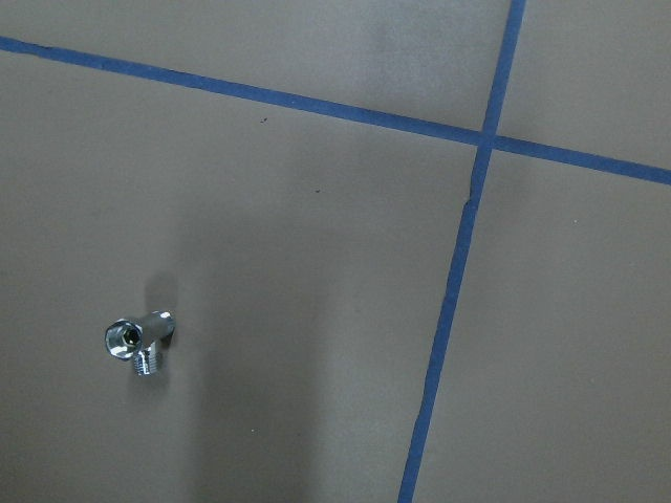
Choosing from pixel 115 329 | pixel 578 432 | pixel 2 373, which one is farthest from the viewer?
pixel 2 373

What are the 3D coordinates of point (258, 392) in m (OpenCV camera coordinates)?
(-0.057, 0.104, 0.355)

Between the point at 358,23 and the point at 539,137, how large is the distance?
0.501 feet

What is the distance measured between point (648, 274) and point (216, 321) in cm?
30.9

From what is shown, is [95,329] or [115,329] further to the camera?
[95,329]

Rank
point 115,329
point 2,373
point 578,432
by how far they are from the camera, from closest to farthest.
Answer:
point 115,329 → point 578,432 → point 2,373

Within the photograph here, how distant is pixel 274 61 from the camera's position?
13.84 inches

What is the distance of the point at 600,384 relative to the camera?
34.2cm

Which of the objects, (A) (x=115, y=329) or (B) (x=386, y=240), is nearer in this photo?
(A) (x=115, y=329)

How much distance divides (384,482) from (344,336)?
0.358ft

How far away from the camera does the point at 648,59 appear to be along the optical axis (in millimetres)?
337

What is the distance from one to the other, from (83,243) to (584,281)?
1.196ft

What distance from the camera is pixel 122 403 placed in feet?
1.18

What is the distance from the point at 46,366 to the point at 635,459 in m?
0.43

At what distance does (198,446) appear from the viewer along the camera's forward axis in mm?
358

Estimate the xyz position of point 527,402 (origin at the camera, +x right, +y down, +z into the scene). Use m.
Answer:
(0.136, 0.109, 0.344)

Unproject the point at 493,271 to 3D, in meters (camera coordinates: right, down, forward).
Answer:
(0.111, 0.016, 0.345)

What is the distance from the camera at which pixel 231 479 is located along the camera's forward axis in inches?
14.04

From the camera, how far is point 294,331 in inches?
13.90

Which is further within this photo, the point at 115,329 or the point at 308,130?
the point at 308,130

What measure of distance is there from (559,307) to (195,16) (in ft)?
1.10

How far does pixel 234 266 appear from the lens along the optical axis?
355mm

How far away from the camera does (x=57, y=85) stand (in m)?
0.36
